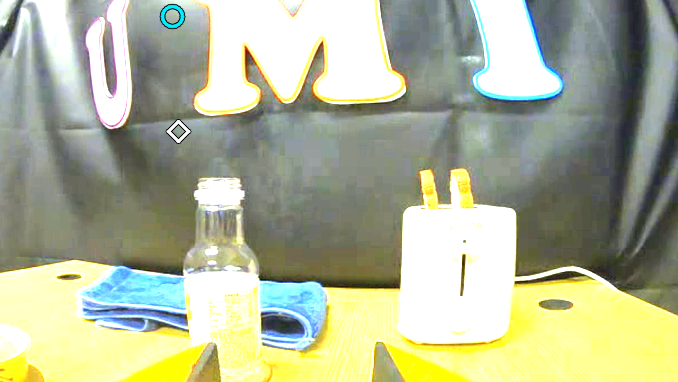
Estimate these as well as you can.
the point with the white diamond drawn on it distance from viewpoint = 62 centimetres
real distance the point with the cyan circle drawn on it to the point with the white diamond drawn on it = 29 centimetres
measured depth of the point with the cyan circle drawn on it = 60 centimetres
